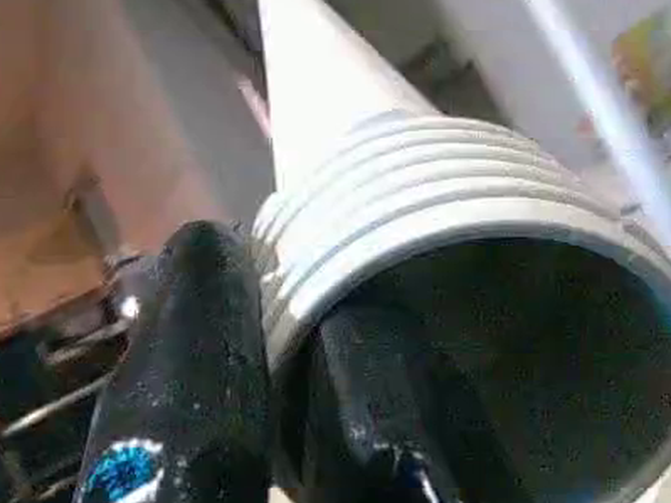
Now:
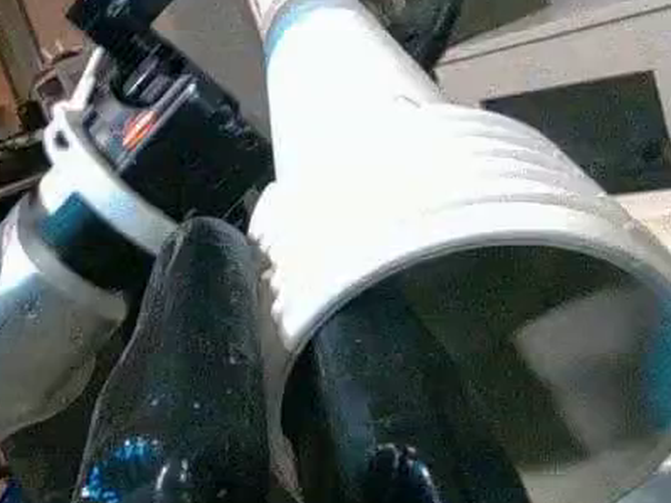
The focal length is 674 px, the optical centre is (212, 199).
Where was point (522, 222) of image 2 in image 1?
on the gripper
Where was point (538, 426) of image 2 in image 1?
on the gripper
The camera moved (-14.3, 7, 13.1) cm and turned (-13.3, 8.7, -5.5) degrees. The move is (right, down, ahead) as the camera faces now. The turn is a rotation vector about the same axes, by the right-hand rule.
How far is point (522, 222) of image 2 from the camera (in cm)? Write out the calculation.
Same point in image 1: it moves with the camera, so can't triangulate
Depth by eye ≈ 6.6 cm
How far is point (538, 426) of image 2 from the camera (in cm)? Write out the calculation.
Same point in image 1: it moves with the camera, so can't triangulate
Depth by eye ≈ 8.9 cm
